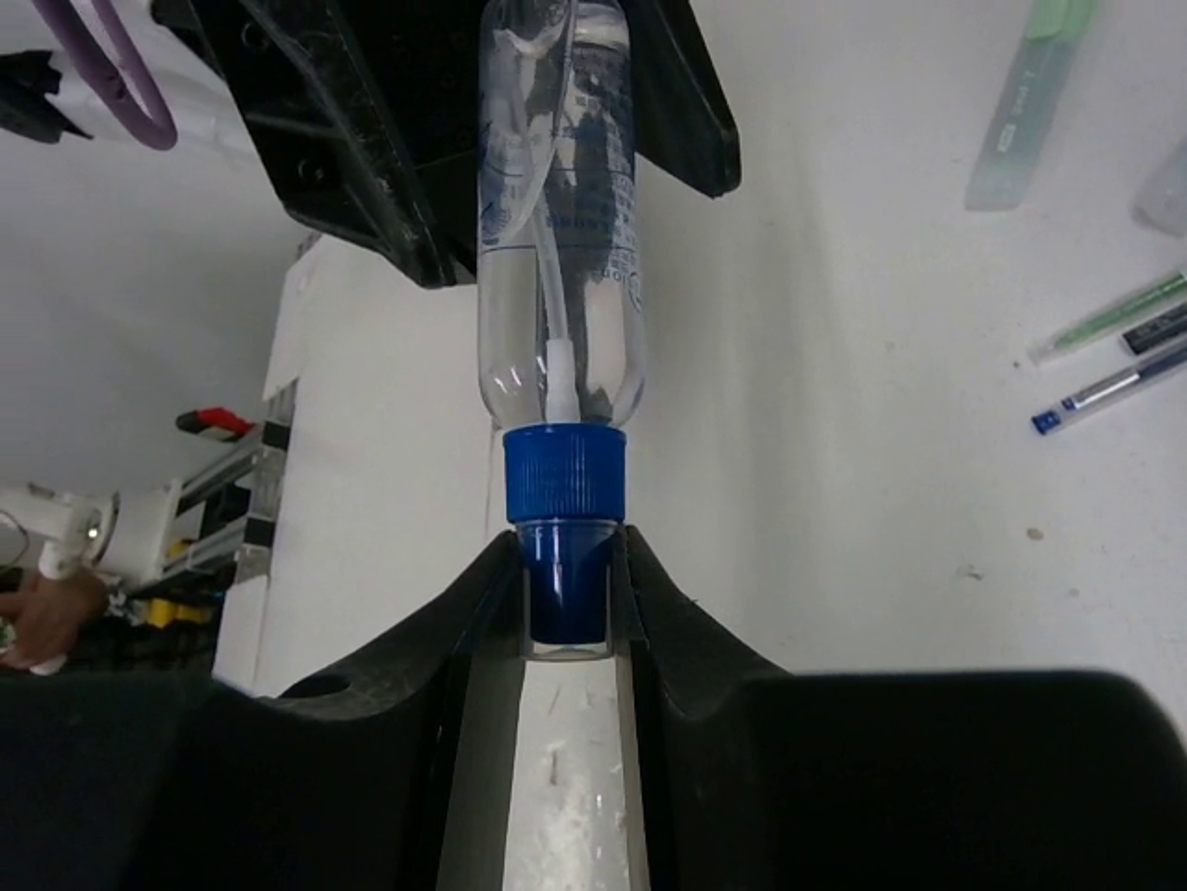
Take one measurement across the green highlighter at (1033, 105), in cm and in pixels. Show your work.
Real size ≈ 2.4 cm
Edge pixels: (1004, 95), (1055, 113)
Size in the image = sqrt((1055 - 1004)^2 + (113 - 95)^2) = 54 px
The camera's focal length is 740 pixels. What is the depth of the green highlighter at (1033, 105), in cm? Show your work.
Distance = focal length * real size / size in the image = 740 * 2.4 / 54 = 32.9 cm
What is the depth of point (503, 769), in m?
0.118
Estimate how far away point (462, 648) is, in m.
0.088
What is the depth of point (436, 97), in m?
0.178
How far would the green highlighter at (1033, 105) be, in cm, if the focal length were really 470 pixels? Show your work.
Distance = focal length * real size / size in the image = 470 * 2.4 / 54 = 20.9 cm
